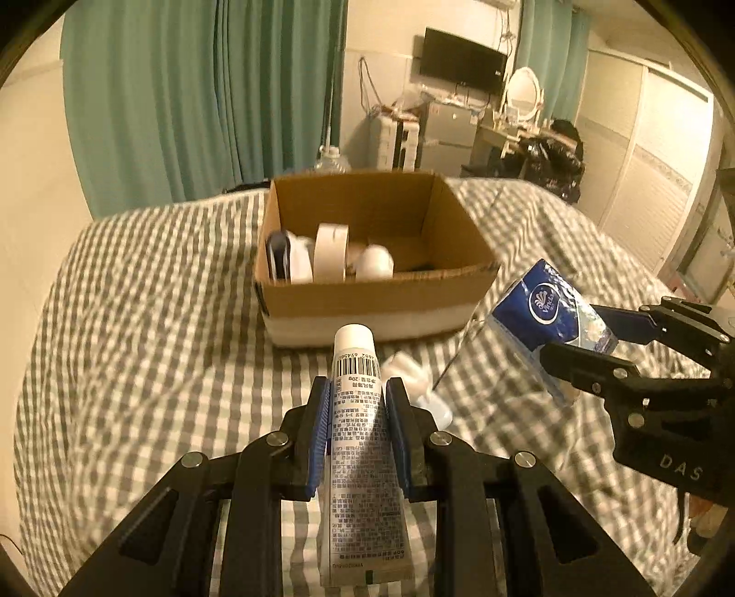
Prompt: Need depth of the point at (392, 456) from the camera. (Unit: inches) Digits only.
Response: 3.5

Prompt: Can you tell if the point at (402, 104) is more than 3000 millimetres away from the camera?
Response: Nope.

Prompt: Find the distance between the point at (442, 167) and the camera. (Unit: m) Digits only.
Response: 1.783

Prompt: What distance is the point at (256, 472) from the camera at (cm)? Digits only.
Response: 6.0

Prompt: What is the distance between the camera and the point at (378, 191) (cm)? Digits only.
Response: 35.2

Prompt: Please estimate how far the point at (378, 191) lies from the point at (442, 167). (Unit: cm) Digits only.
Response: 178.2

